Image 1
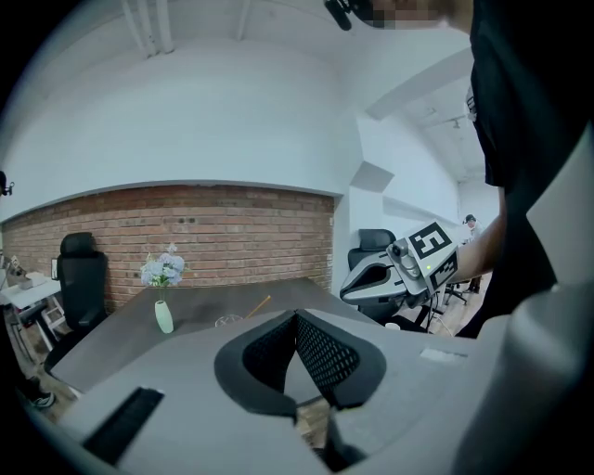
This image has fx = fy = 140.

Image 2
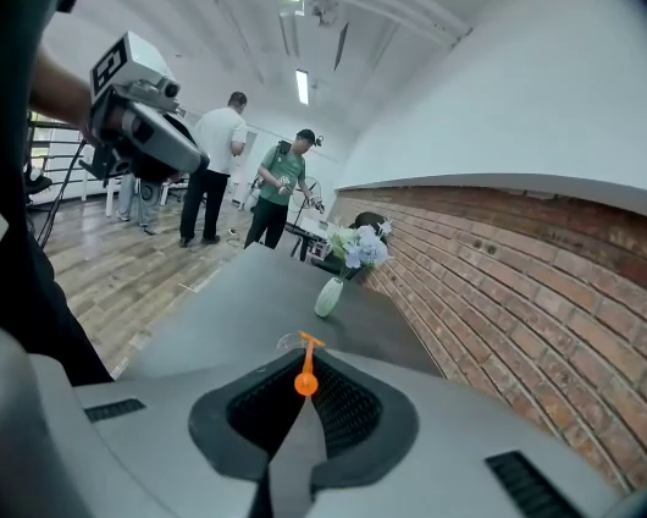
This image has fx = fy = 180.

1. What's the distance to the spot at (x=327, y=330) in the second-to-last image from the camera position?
Looks like 7.1 cm.
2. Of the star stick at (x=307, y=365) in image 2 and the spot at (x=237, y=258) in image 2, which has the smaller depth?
The star stick at (x=307, y=365) in image 2, I think.
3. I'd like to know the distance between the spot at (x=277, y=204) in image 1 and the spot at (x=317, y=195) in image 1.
approx 35.7 cm
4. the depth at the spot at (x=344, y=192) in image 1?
Estimated at 104.0 cm.
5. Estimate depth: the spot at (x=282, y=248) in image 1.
Somewhere near 102.1 cm.
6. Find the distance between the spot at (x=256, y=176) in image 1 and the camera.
The camera is 78.9 cm from the spot at (x=256, y=176) in image 1.
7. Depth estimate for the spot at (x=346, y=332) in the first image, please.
Roughly 6.8 cm from the viewpoint.
